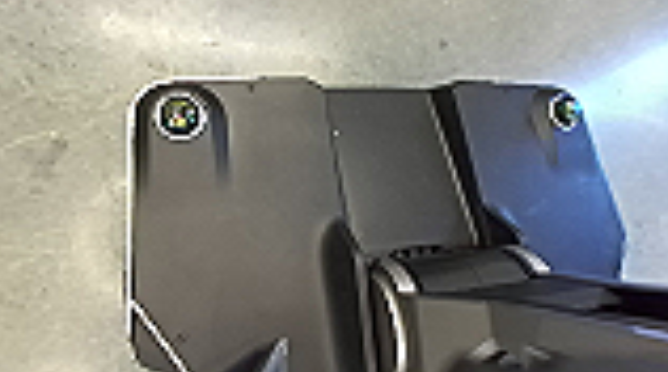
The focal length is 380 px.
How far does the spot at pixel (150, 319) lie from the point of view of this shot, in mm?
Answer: 384 millimeters
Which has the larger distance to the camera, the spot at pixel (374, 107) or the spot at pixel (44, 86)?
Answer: the spot at pixel (44, 86)
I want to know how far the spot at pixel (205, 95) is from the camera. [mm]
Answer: 449 millimeters
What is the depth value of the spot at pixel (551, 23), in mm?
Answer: 1015 millimeters
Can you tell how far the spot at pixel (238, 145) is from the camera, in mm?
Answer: 446 millimeters
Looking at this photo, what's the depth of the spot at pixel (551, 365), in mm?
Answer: 225 millimeters
